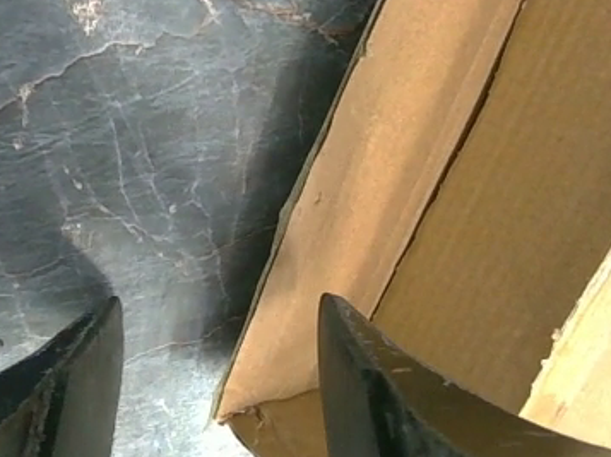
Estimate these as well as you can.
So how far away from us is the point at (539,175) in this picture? 156 mm
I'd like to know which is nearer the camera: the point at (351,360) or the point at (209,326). The point at (351,360)
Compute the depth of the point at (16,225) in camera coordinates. 126 mm
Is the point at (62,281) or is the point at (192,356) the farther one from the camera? The point at (192,356)
